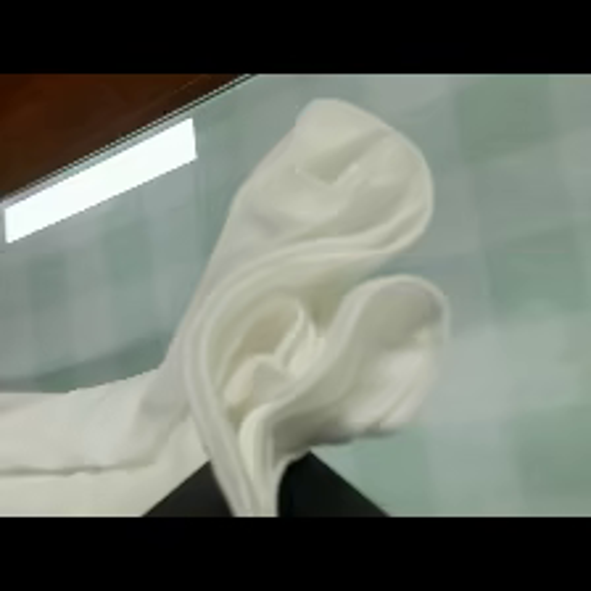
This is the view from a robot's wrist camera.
Q: The spot at (555, 230): more than 20 centimetres from the lens or not?
(a) Yes
(b) No
A: (a) Yes
Q: How far away from the viewer does the spot at (167, 312) sit?
(a) 19.8 centimetres
(b) 38.8 centimetres
A: (b) 38.8 centimetres
Q: Which is further into the scene, the spot at (32, 370) or the spot at (499, 267)?
(a) the spot at (32, 370)
(b) the spot at (499, 267)
A: (a) the spot at (32, 370)
Q: Guess how far the spot at (46, 251) is from the lens.
(a) 69.0 centimetres
(b) 160.6 centimetres
(c) 105.3 centimetres
(d) 45.2 centimetres
A: (d) 45.2 centimetres
Q: Please verify whether the lens is less than 20 centimetres from the spot at (513, 418).
(a) Yes
(b) No
A: (b) No
